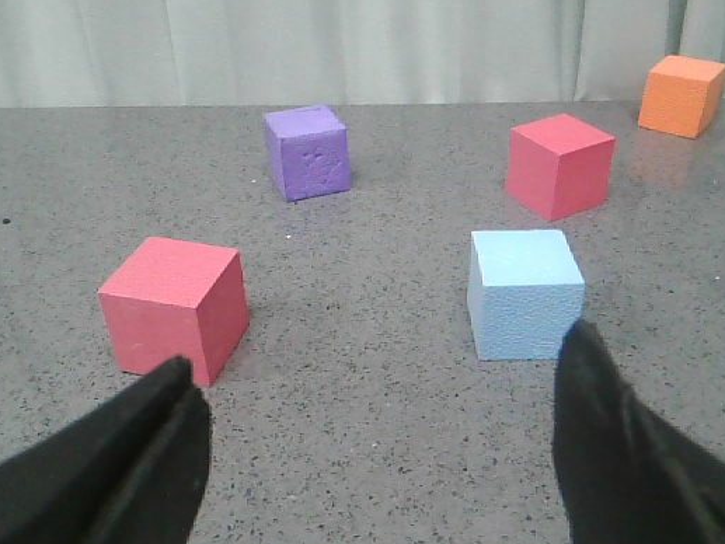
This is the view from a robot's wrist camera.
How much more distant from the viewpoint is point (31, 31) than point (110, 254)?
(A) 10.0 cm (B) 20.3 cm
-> (B) 20.3 cm
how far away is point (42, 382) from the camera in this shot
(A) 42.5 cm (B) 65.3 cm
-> (A) 42.5 cm
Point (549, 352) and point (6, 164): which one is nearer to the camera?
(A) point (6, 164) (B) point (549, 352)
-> (B) point (549, 352)
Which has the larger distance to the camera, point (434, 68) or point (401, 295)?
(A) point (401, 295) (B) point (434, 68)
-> (B) point (434, 68)
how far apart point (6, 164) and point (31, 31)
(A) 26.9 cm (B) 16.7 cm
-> (B) 16.7 cm
